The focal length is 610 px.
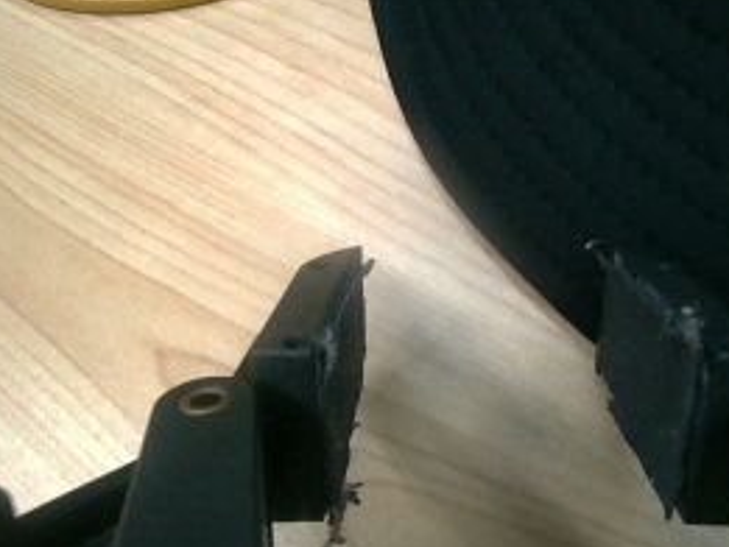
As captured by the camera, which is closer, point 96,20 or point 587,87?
point 587,87

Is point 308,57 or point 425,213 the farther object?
point 308,57

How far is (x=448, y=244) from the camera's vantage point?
125 mm

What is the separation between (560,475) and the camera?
0.329ft

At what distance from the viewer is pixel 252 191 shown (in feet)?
0.464

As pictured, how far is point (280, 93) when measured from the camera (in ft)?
0.507

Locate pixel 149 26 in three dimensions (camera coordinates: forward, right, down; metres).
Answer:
(0.176, -0.060, -0.069)

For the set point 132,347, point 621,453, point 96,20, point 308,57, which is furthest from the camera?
point 96,20

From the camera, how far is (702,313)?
0.228 feet

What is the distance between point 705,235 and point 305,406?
0.251 feet

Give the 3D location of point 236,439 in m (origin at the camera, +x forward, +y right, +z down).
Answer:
(0.064, -0.013, 0.017)

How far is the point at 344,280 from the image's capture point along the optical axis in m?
0.088

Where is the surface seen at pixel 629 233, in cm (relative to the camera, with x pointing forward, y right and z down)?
(10.8, 4.9, -0.8)

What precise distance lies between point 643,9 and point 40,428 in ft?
0.463

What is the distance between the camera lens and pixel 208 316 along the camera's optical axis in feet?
0.420

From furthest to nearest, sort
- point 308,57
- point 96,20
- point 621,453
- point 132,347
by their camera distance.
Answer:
point 96,20 > point 308,57 > point 132,347 > point 621,453

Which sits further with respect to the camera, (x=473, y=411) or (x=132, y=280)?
(x=132, y=280)

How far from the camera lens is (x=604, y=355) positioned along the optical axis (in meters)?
0.102

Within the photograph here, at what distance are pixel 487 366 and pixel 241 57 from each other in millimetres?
106

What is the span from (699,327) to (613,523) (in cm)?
4.4

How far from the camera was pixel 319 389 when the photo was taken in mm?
72

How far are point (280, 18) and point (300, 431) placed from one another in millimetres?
131

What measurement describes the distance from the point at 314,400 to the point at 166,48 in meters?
0.134
